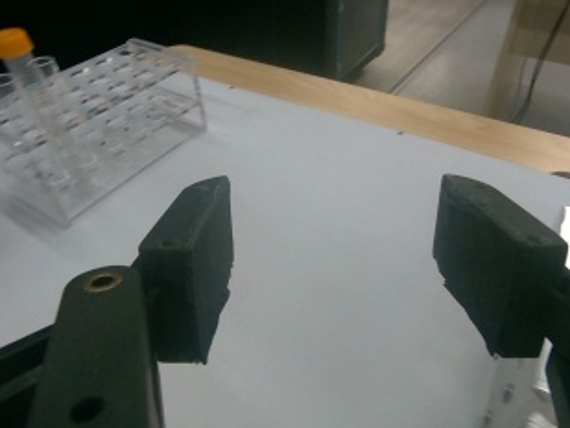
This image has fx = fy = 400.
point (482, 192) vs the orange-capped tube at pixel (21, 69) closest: point (482, 192)
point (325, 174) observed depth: 33.1cm
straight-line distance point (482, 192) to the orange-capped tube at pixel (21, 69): 29.2cm
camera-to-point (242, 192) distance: 32.1cm
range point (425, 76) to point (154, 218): 190.2cm
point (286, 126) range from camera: 38.7cm
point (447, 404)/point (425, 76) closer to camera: point (447, 404)
